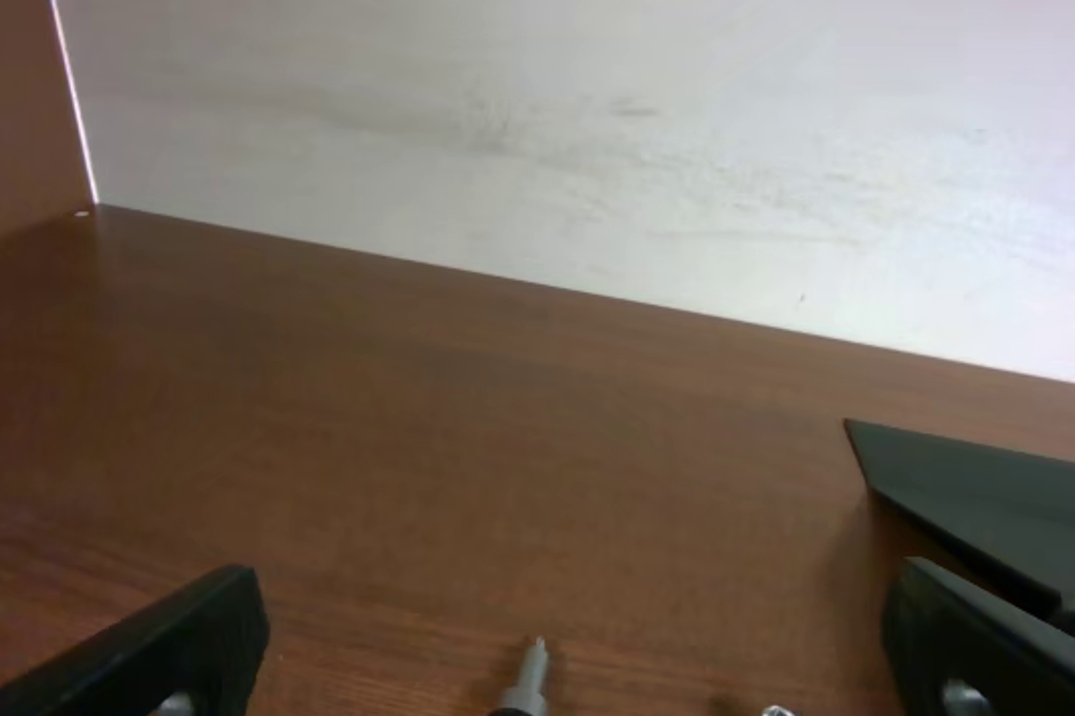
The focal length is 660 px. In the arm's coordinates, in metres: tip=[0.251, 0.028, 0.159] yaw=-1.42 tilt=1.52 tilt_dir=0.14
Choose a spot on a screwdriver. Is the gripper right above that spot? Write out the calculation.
Screwdriver: at (525, 696)
Where the gripper would land: below the image
Gap right in the image: about 0.004 m
Gap up in the image: about 0.085 m
Image right, in the arm's axes = (cos(yaw), sin(yaw)) = (cos(-1.42), sin(-1.42)) = (0.150, -0.989)
Image up, in the arm's axes = (-sin(yaw), cos(yaw)) = (0.989, 0.150)
Move = gap right * image right + gap up * image up = 0.004 * (0.150, -0.989) + 0.085 * (0.989, 0.150) = (0.085, 0.009) m
Goal = tip + move = (0.251, 0.028) + (0.085, 0.009) = (0.336, 0.037) m
Length of the move = sqrt(0.085^2 + 0.009^2) = 0.085 m
Lined up (within 0.02 m)? 0.085 >= 0.02, so no
